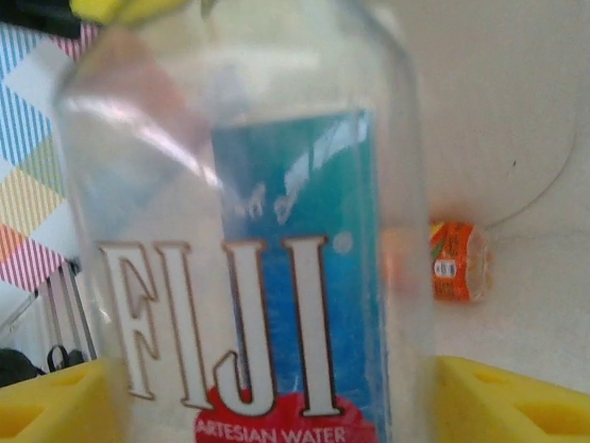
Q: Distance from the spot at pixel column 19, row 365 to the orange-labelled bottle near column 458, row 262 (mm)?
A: 424 mm
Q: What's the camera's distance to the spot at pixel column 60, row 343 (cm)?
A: 58.0 cm
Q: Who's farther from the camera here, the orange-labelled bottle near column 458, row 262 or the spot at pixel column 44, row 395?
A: The orange-labelled bottle near column 458, row 262
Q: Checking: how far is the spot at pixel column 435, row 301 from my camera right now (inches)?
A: 13.7 in
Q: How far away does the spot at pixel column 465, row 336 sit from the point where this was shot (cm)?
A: 32.3 cm
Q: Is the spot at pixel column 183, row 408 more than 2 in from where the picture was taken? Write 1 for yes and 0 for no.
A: 1
